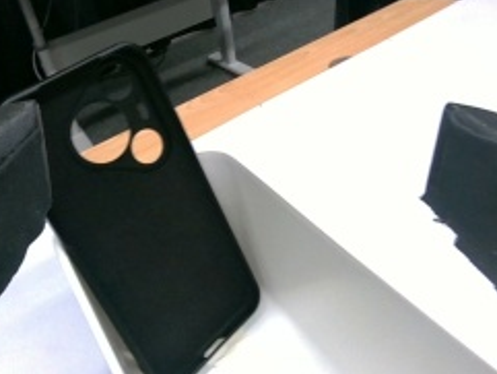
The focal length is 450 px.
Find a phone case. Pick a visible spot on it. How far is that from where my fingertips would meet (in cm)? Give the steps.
Where the fingertips would meet: pixel (247, 150), depth ≈ 11.2 cm
Phone case: pixel (139, 224), depth ≈ 21.8 cm
Forward = object depth − fingertip depth = 21.8 − 11.2 = 10.6 cm
Right of the fingertips ≈ -4.3 cm
Down from the fingertips ≈ 3.8 cm
Straight-line distance = √(forward² + right² + down²) = √(10.6² + (-4.3)² + 3.8²) = 12.1 cm
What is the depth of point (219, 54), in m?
2.059
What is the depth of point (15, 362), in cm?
25.9
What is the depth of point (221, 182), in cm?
24.4
